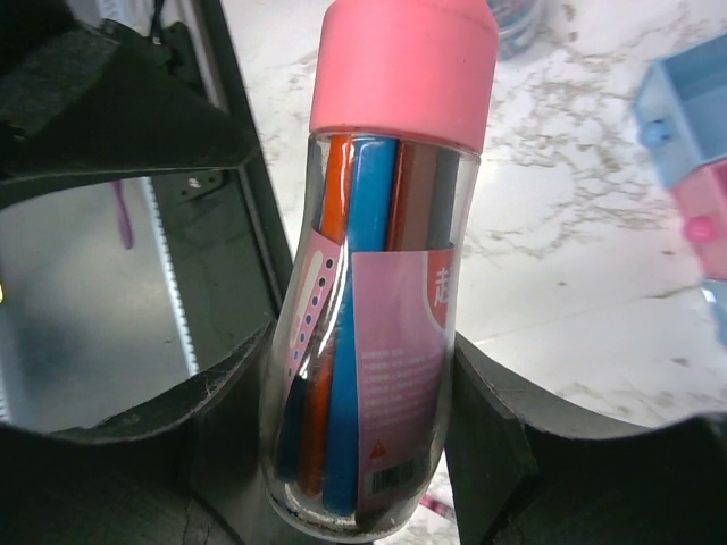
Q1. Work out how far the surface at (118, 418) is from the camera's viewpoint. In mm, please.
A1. 77 mm

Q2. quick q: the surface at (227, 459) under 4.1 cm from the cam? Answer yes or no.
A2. no

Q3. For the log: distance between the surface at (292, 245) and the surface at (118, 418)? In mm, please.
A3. 388 mm

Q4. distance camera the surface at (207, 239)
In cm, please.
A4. 49.3 cm

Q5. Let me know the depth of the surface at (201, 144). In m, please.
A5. 0.153 m

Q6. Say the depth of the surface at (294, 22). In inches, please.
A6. 17.9 in

